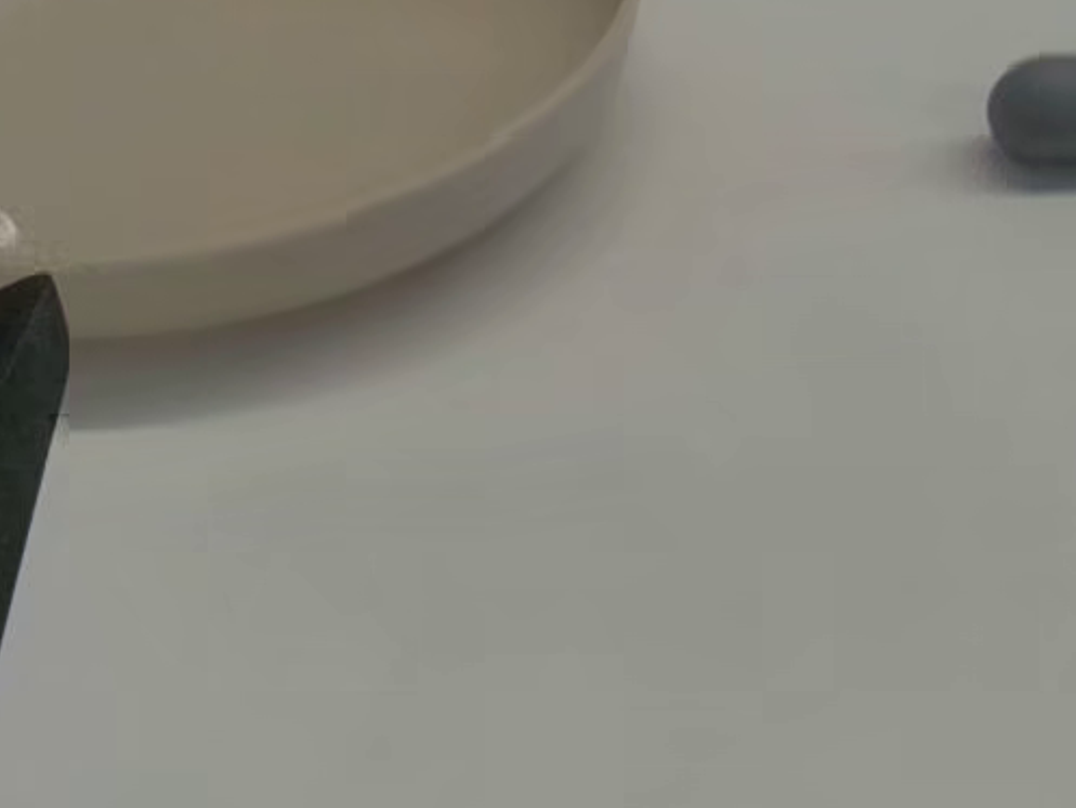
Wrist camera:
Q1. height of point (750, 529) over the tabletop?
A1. 0.0 centimetres

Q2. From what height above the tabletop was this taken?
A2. 18.5 centimetres

